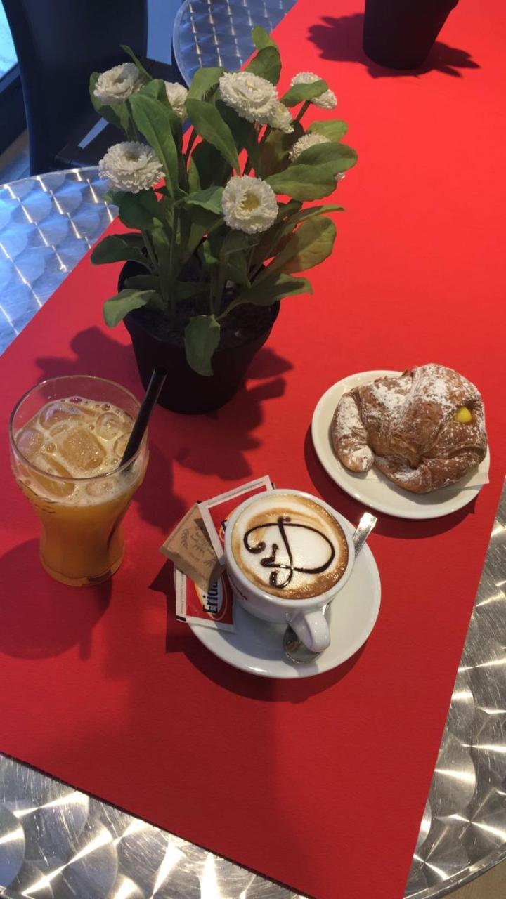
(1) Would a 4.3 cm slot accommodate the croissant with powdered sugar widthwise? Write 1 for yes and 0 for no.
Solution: 0
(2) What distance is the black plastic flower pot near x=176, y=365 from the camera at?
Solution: roughly 77.2 cm
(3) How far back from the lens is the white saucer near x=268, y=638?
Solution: roughly 68.2 cm
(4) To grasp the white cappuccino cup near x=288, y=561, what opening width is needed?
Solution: roughly 8.6 cm
